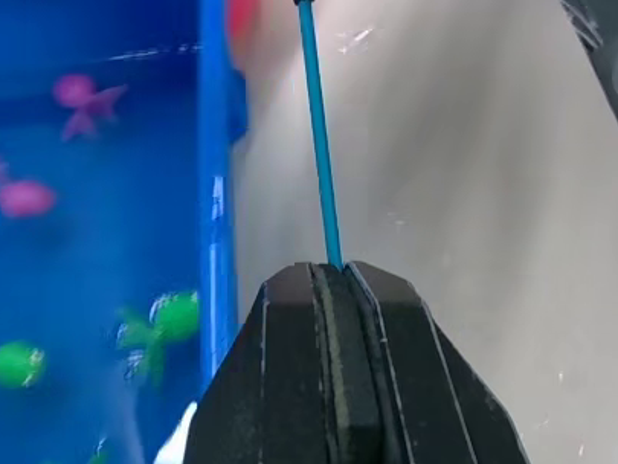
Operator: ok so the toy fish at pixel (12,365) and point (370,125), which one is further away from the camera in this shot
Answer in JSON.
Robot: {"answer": "point (370,125)"}
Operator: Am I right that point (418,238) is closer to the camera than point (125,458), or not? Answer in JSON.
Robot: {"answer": false}
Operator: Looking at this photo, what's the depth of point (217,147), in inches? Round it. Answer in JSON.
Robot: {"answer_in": 8}
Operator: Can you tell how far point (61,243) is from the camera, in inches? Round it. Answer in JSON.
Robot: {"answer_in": 10}
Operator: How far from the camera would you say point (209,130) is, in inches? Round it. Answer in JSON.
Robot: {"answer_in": 8}
